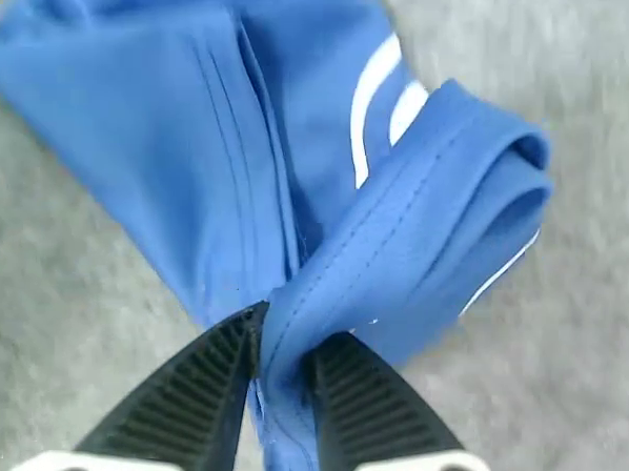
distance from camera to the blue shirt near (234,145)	0.171 m.
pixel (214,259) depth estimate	0.181 m.
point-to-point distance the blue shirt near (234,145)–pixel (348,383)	0.102 m.
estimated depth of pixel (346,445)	0.084 m.
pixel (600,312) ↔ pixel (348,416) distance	0.178 m.
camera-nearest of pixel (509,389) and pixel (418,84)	Pixel (418,84).
